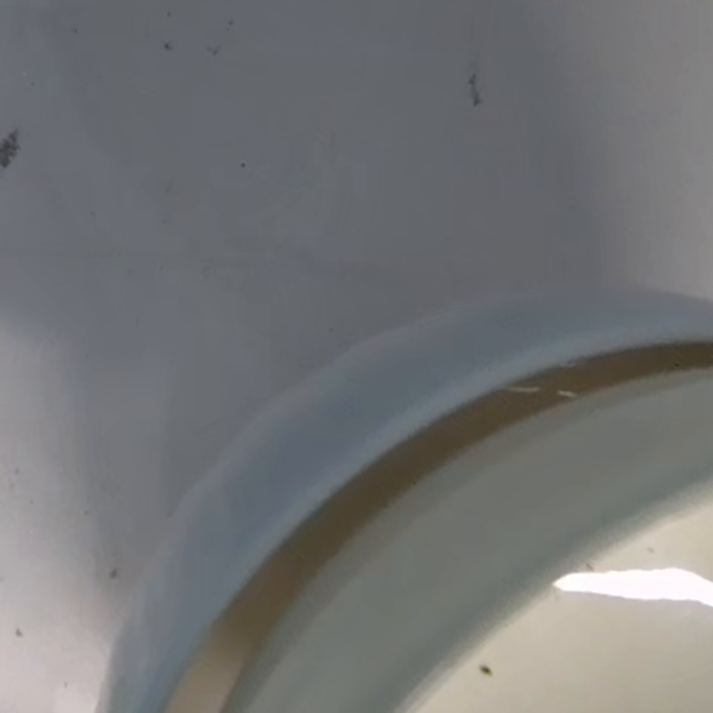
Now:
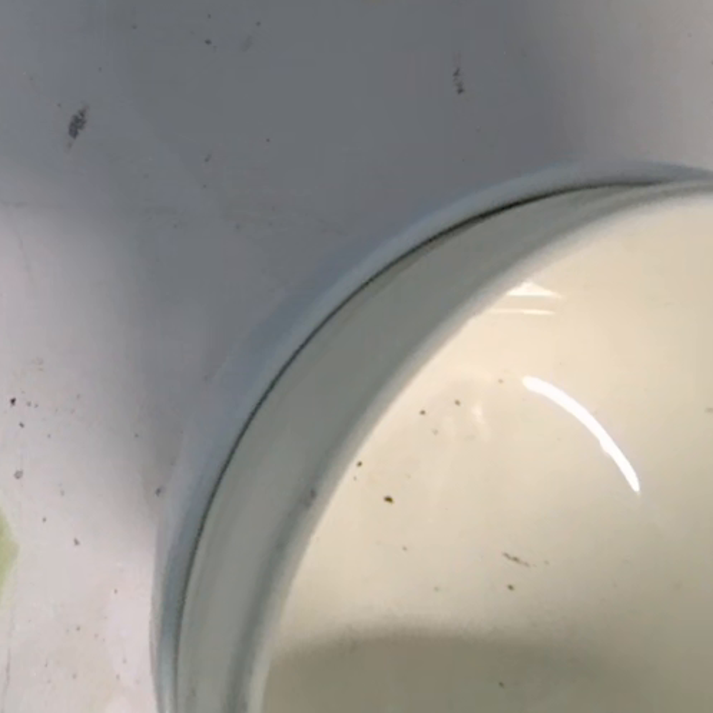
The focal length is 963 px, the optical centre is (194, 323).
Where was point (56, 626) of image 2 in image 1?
out of view
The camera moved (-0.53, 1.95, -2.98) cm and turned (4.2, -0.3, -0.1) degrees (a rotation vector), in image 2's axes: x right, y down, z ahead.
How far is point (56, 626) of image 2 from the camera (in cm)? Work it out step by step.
Same point in image 1: out of view, so can't triangulate
Estimated depth ~ 18.6 cm
